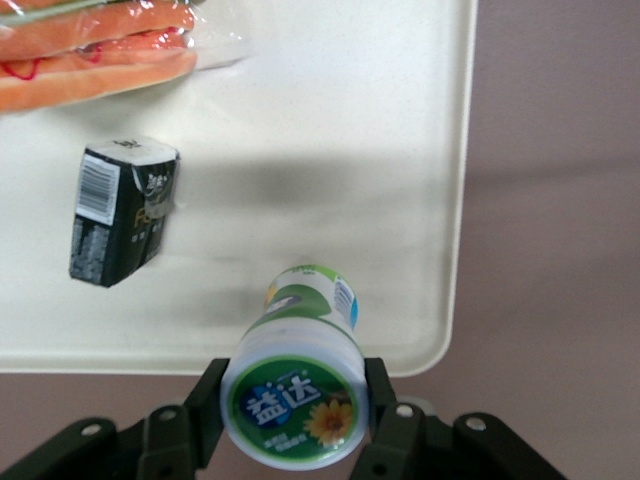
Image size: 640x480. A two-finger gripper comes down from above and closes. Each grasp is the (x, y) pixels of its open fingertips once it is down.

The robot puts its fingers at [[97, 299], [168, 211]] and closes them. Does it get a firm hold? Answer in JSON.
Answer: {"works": false, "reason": "slips"}

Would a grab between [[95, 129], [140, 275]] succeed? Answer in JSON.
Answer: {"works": false, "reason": "blocked"}

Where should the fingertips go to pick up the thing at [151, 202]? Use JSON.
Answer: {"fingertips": [[71, 199], [194, 208]]}

